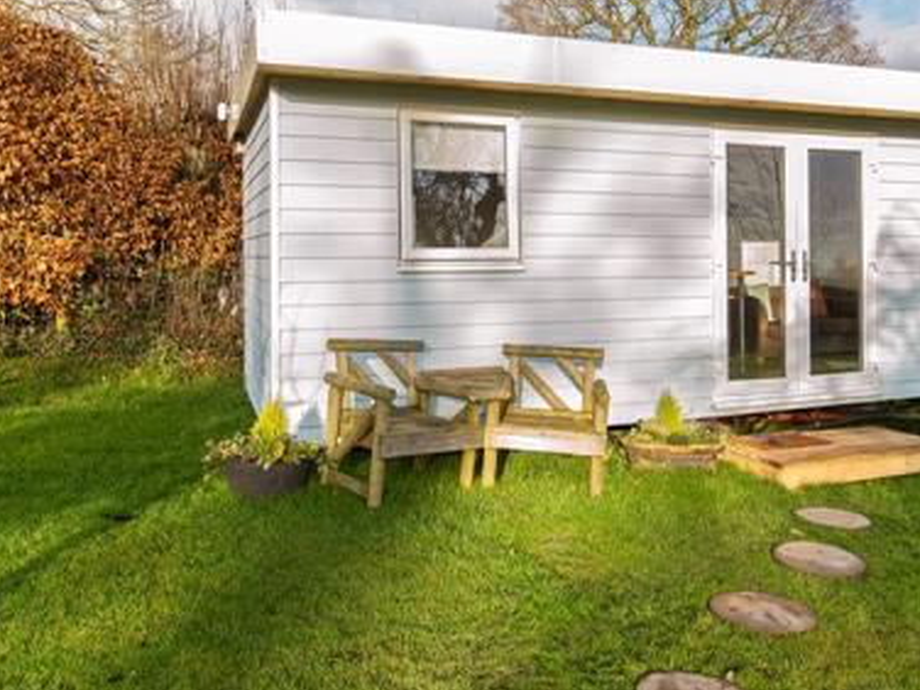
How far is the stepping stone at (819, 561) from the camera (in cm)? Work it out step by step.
Opposite edges: (772, 550), (866, 568)
Physical size ≈ 40.8 cm
Size in the image = √((866 - 772)² + (568 - 550)²) = 96 px
Focal length ≈ 860 px
Distance = focal length · physical size / size in the image = 860 · 40.8 / 96 = 365.5 cm
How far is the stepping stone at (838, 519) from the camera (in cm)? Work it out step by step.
Opposite edges: (795, 512), (872, 523)
Physical size ≈ 38.6 cm
Size in the image = √((872 - 795)² + (523 - 512)²) = 78 px
Distance = focal length · physical size / size in the image = 860 · 38.6 / 78 = 425.6 cm
